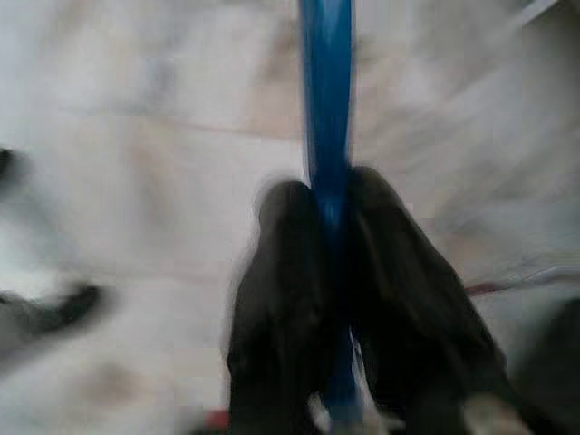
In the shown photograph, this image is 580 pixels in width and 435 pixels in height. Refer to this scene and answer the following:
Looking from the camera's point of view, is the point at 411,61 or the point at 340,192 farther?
the point at 411,61

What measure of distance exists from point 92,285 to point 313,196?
27.91 inches

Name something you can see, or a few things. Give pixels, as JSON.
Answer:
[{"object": "blue hanger", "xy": [326, 101]}]

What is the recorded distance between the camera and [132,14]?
814 millimetres

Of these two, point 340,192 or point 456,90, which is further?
point 456,90

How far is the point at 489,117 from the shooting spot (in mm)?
916

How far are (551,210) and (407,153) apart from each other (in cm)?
40.8

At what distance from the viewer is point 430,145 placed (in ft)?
2.858

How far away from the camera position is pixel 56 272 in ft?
2.182

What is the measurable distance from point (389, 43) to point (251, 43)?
32.5 centimetres

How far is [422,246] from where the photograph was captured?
67 millimetres

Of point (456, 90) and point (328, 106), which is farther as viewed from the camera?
point (456, 90)

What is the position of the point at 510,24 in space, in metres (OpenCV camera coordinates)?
(0.594, -0.506, 0.981)

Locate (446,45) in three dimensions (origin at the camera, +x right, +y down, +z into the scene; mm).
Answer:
(395, -422, 921)

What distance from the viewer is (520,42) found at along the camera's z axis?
3.208 feet

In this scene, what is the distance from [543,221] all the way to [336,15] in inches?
40.97

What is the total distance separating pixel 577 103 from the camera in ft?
3.241

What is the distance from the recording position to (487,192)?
88.1 centimetres
